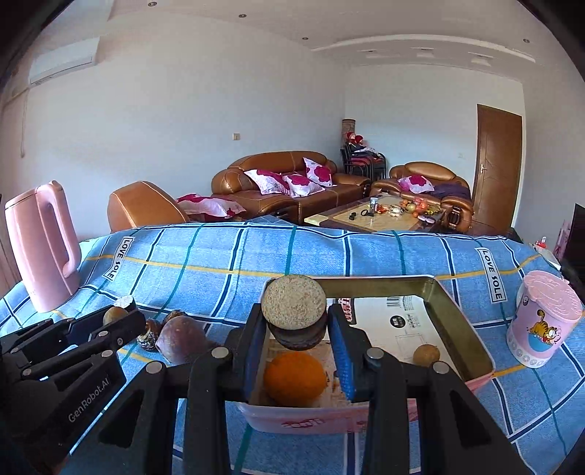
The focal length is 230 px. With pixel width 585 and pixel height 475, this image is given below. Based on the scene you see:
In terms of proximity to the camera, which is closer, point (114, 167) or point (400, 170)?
point (114, 167)

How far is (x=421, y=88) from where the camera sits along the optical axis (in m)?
2.73

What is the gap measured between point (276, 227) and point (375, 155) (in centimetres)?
383.9

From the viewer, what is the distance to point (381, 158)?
3585mm

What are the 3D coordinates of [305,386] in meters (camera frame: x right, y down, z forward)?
(0.008, 0.096, 0.140)

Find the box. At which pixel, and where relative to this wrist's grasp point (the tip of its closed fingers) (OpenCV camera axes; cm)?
(453, 322), offset (16.3, 3.7, 5.3)

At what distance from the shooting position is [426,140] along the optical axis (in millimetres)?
3098

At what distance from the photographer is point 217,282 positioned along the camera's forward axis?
0.965 ft

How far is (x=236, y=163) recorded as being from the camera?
246.7 centimetres

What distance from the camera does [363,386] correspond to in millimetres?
62

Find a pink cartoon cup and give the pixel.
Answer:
[541,323]

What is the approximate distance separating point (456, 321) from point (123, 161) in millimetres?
2460

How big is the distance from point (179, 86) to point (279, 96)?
4.859ft

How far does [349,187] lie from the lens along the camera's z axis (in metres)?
2.97

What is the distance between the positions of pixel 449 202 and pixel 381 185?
1054mm

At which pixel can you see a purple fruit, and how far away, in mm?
[181, 338], 166 mm

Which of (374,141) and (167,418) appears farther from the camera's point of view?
(374,141)

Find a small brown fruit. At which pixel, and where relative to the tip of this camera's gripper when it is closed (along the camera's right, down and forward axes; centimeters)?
(426, 353), offset (11.8, 5.6, 3.3)

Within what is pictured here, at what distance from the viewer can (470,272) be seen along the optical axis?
252mm

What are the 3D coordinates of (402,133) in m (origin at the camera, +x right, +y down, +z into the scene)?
(1.947, -2.139, 3.317)

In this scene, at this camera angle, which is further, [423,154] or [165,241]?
[423,154]
